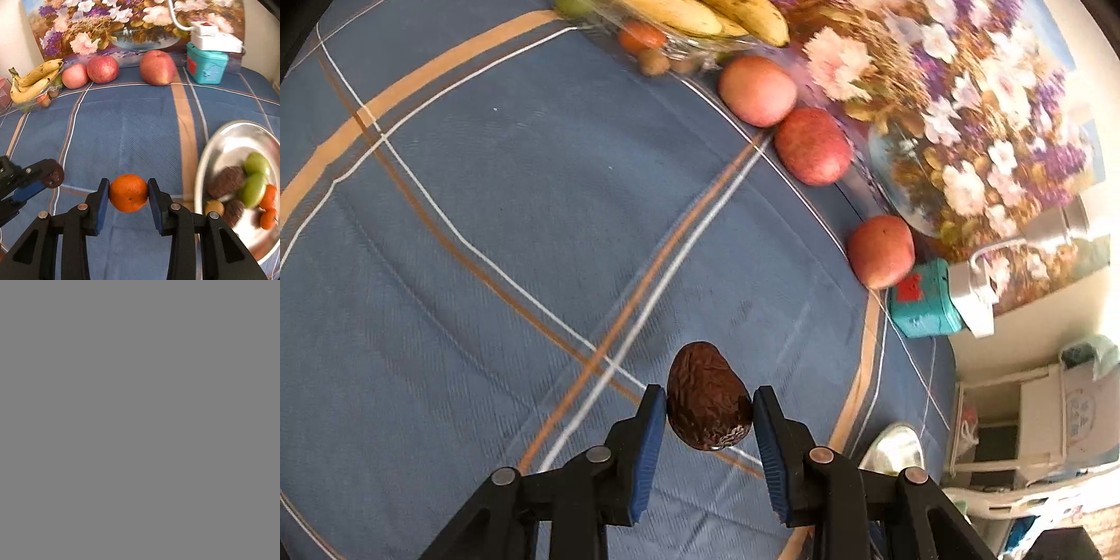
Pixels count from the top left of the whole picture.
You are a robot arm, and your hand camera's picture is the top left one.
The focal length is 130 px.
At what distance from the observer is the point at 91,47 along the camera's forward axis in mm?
266

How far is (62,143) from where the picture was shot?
21.5 centimetres

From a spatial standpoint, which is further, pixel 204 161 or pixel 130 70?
pixel 130 70

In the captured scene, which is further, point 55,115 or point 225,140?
point 55,115

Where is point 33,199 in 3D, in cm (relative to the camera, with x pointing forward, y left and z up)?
(16.4, 19.3, -10.7)

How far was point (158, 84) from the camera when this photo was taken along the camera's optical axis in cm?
25.2

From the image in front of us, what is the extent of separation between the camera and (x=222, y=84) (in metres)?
0.258

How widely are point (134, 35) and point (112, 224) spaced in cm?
38.0

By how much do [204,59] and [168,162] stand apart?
0.694 feet

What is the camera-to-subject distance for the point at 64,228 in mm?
48

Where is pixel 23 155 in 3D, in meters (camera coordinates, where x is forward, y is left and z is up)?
(0.214, 0.267, -0.031)

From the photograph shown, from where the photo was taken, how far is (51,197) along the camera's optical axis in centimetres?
16.7

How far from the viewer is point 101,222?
0.224 feet

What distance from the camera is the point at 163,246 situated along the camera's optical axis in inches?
4.95

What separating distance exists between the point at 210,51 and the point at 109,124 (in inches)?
9.83

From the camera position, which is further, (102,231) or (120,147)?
(120,147)

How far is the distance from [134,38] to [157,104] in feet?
0.622
